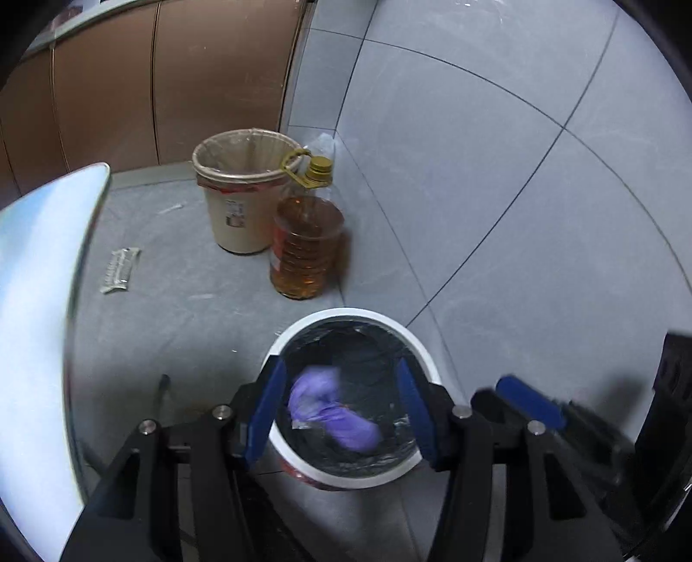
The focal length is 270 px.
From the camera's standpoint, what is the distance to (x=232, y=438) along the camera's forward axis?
2.71 inches

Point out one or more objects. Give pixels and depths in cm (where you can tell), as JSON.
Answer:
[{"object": "clear liner", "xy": [248, 156]}, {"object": "black liner", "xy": [360, 375], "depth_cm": 45.5}, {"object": "flat silver wrapper", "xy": [119, 270], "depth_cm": 56.6}]

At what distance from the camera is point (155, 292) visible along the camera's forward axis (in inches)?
22.64

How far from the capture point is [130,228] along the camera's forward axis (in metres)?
0.658

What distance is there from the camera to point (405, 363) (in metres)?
0.111

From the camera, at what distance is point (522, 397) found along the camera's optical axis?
0.446 feet

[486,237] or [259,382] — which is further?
[486,237]

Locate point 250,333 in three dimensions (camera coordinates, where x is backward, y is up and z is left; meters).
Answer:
(-0.594, -0.100, 0.215)

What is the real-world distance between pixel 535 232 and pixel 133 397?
74.6cm

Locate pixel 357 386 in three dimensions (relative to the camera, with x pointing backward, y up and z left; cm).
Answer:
(-45.1, -17.0, -2.6)

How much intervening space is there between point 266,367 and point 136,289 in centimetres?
69.3

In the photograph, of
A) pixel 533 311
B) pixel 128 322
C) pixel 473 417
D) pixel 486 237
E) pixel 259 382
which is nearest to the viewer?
pixel 473 417

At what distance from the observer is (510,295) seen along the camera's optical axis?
23.7 centimetres

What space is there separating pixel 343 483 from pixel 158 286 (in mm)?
642

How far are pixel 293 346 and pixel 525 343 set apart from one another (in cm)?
28.4

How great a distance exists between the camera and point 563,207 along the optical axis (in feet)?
0.538

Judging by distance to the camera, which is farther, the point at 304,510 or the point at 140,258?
the point at 140,258

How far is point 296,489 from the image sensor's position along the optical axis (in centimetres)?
41.9
